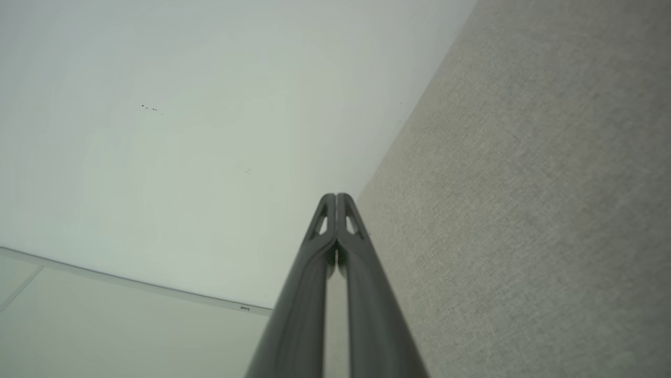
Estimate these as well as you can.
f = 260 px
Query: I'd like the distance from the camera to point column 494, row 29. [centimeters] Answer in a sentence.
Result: The distance between the lens and point column 494, row 29 is 25.0 centimeters.
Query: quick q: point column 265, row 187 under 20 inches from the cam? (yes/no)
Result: no
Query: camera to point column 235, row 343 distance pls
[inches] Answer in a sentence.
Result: Point column 235, row 343 lies at roughly 39.9 inches from the camera.
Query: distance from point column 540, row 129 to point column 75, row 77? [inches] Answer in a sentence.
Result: Point column 540, row 129 and point column 75, row 77 sit about 33.4 inches from each other.
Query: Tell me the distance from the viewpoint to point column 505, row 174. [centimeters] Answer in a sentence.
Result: Along the camera's viewing axis, point column 505, row 174 is 18.3 centimeters out.
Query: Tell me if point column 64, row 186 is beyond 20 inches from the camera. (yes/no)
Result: yes
